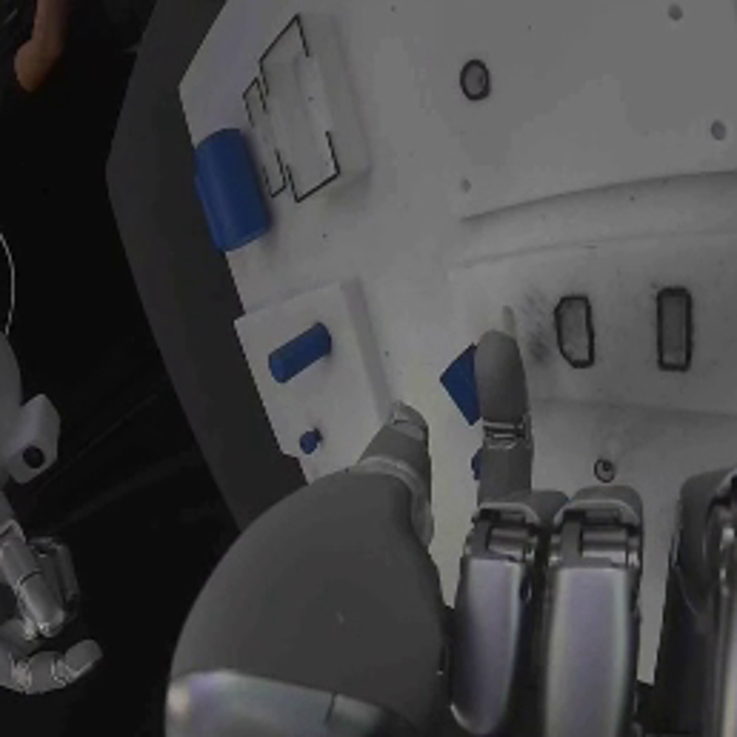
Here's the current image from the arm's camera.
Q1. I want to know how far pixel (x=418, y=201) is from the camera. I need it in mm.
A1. 175 millimetres

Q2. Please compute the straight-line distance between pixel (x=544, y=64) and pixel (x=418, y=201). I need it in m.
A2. 0.077 metres

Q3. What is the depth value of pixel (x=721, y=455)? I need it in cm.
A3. 10.5 centimetres

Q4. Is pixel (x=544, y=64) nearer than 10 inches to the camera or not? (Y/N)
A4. Y

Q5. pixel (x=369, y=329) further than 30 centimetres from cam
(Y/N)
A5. N

